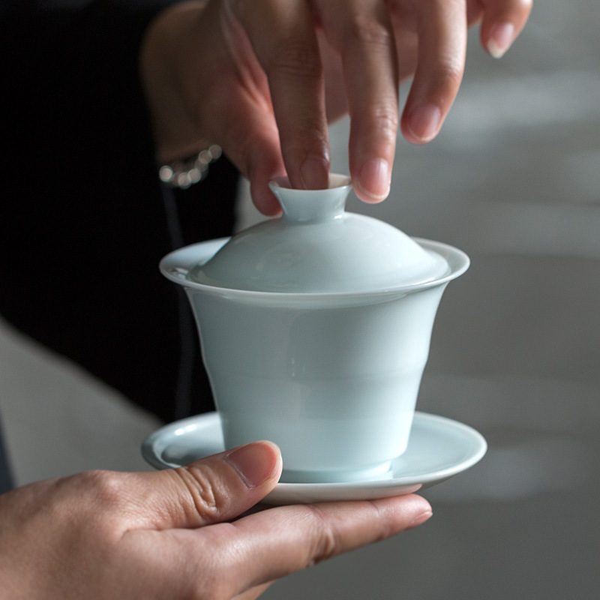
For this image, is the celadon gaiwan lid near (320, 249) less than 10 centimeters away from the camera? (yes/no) no
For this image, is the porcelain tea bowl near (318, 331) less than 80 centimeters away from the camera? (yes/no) yes
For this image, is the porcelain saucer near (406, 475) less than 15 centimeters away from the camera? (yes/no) no
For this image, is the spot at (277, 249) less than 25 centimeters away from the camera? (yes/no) no
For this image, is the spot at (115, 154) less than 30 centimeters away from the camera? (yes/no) no
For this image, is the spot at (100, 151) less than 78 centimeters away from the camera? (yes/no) yes
